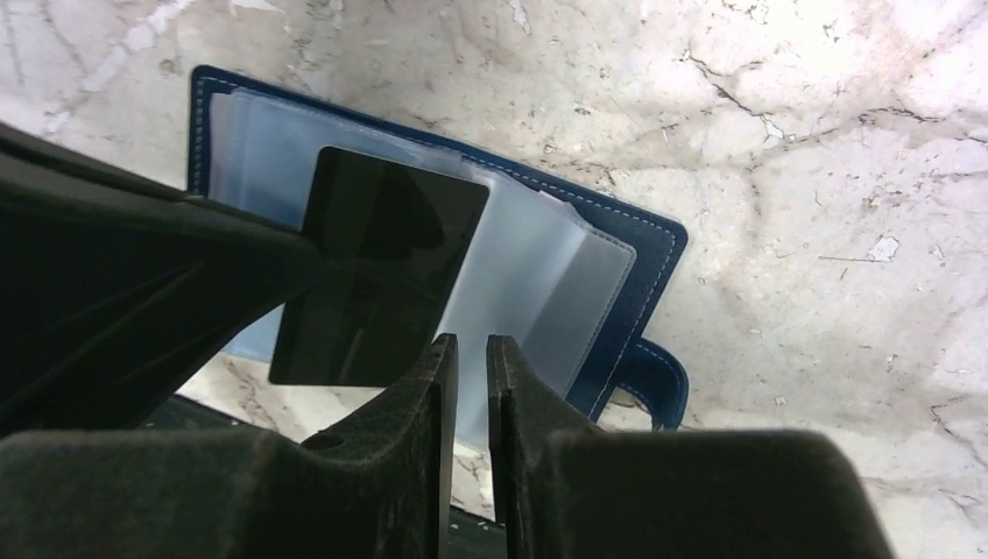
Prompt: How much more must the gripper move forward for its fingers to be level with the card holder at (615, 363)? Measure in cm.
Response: 0.9

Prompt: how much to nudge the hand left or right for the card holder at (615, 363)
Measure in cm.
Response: right: 4.8

